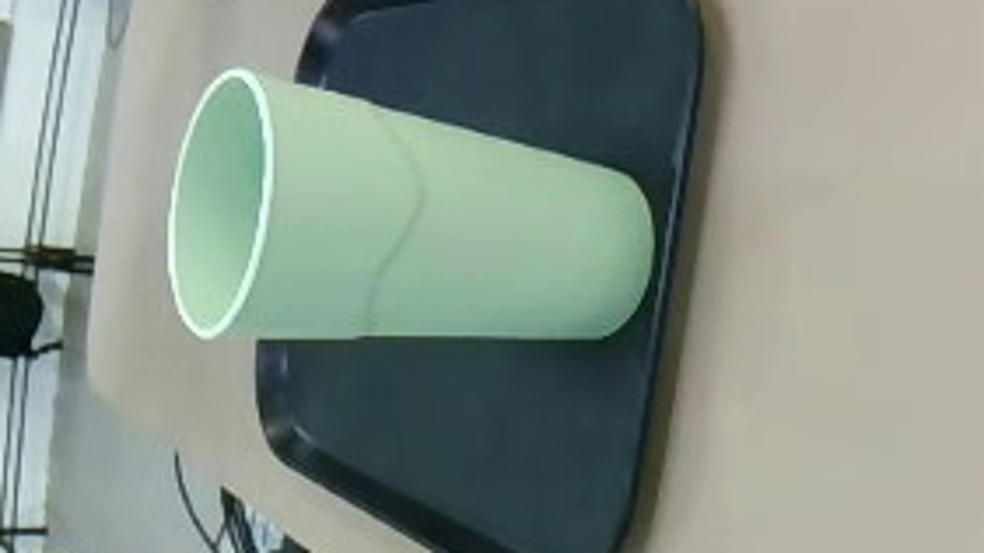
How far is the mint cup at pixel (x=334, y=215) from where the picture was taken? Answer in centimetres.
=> 37.7 centimetres
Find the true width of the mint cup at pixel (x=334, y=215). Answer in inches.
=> 2.8 inches
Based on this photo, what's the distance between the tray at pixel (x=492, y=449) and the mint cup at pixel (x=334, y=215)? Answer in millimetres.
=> 192 millimetres
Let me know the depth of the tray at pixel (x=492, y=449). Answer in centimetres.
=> 54.8 centimetres
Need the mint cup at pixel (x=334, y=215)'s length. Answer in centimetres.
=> 17.0 centimetres
